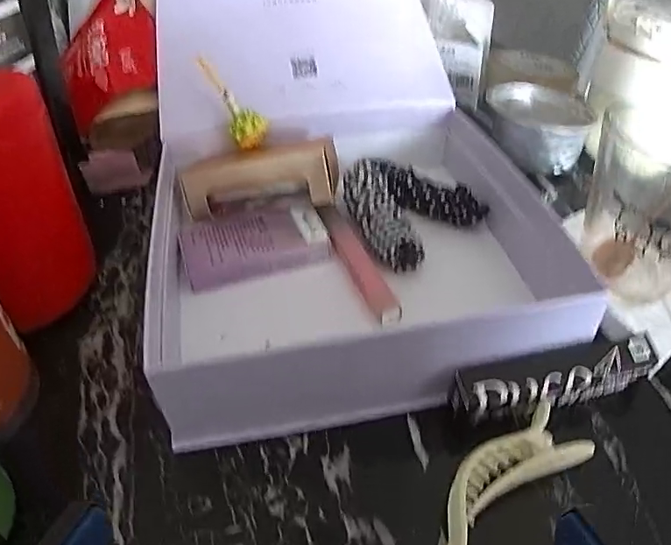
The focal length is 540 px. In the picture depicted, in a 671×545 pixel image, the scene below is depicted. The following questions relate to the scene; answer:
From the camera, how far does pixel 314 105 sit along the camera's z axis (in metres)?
0.384

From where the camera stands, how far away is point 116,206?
41.1 cm

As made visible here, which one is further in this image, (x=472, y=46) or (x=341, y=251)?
(x=472, y=46)

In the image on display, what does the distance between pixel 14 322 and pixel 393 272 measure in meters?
0.239

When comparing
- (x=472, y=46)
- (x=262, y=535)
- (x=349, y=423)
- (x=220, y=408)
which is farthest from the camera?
(x=472, y=46)

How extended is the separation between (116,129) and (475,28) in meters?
0.352

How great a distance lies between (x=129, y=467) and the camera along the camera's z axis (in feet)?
0.772

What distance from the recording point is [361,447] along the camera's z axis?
0.797 ft

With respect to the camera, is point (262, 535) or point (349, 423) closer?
point (262, 535)

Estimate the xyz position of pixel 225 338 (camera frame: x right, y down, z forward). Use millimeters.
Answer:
(-61, 36, 292)

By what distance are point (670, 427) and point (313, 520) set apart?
197 millimetres

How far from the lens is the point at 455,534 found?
0.622 ft

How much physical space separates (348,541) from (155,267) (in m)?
0.165

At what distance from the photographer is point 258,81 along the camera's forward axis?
385mm

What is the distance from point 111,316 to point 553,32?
2.187 ft

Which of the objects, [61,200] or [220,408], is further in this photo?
[61,200]

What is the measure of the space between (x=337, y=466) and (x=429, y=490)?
0.044m

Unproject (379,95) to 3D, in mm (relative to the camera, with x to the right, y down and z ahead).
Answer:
(33, -135, 392)

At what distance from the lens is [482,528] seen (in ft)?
0.685

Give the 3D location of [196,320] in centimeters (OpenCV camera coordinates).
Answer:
(-8.0, 2.7, 30.4)

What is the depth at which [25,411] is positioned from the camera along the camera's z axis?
25.4 cm

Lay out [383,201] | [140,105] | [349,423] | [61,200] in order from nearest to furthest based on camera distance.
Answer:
1. [349,423]
2. [61,200]
3. [383,201]
4. [140,105]

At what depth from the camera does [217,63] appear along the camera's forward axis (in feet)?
1.271
